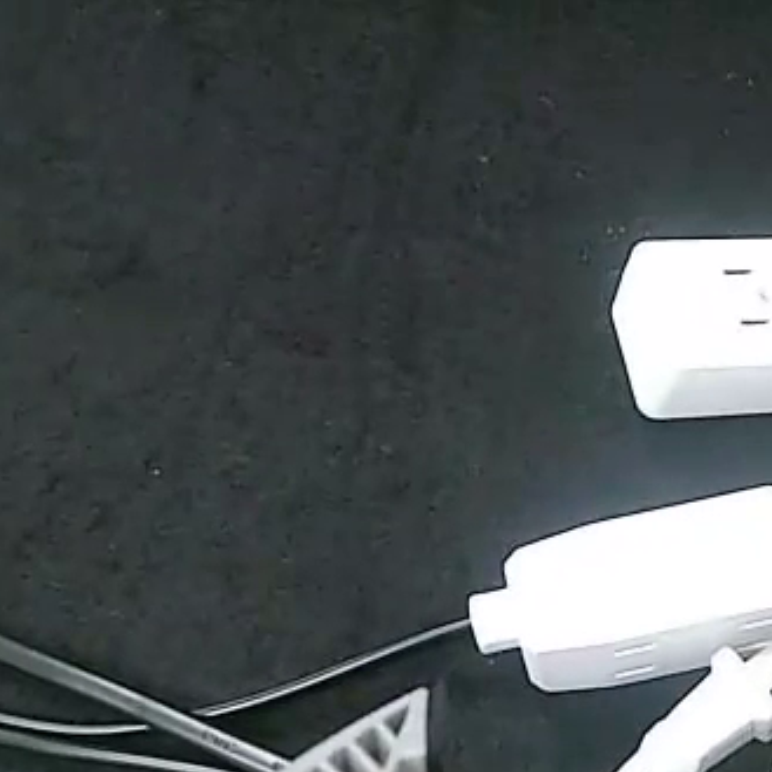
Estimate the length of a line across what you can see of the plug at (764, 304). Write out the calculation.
True span: about 3.2 cm
Endpoints: (764, 240), (764, 411)
Apparent span = 411 - 240 = 171 px
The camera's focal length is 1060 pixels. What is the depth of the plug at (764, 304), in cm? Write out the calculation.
Depth = focal length * true span / apparent span = 1060 * 3.2 / 171 = 19.8 cm
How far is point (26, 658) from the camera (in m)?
0.196
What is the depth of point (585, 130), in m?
0.242
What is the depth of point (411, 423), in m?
0.214
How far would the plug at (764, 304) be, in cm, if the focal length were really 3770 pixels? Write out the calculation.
Depth = focal length * true span / apparent span = 3770 * 3.2 / 171 = 70.5 cm
